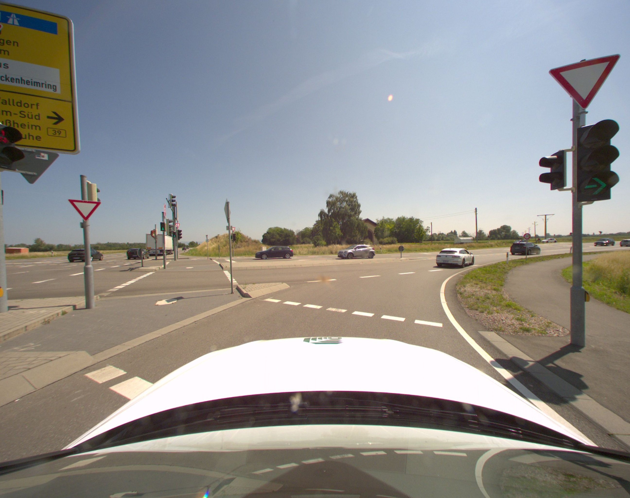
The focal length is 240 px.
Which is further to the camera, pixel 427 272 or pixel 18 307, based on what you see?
pixel 427 272

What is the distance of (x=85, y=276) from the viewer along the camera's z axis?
1264 centimetres

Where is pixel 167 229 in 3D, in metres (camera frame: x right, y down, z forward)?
(-10.59, -1.23, 16.39)

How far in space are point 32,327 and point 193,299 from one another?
9.80 feet

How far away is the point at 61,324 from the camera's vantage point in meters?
5.08

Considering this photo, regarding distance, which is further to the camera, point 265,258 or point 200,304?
point 265,258

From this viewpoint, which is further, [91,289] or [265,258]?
[265,258]

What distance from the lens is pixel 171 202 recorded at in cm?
2139

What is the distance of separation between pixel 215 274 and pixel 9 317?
836 cm

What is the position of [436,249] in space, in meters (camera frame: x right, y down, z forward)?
(21.89, 0.26, 44.17)

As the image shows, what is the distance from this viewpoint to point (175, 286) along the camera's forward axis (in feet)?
30.5

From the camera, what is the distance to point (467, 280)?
1116 cm

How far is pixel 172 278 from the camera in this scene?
11.7 metres

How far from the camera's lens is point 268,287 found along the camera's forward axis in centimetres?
825

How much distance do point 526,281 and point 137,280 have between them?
62.7ft

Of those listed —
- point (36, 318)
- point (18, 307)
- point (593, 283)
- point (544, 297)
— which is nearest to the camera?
point (36, 318)

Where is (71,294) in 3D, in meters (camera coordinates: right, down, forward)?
(-8.08, 1.52, 7.69)

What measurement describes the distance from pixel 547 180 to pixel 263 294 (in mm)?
7261

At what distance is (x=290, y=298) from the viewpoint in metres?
7.08

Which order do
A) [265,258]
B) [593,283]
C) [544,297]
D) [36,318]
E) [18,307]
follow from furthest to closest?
[265,258] > [593,283] > [544,297] > [18,307] > [36,318]

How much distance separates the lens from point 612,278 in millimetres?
10938

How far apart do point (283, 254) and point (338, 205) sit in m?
43.4

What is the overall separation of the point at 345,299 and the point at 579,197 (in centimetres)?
513
